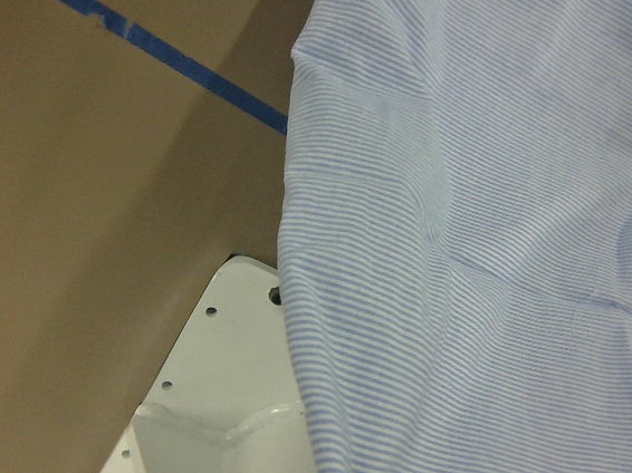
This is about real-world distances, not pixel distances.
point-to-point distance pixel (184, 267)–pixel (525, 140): 207 millimetres
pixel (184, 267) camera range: 321 millimetres
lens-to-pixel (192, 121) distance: 295 millimetres
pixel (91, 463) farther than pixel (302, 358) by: 196 millimetres
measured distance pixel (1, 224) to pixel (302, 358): 230 millimetres
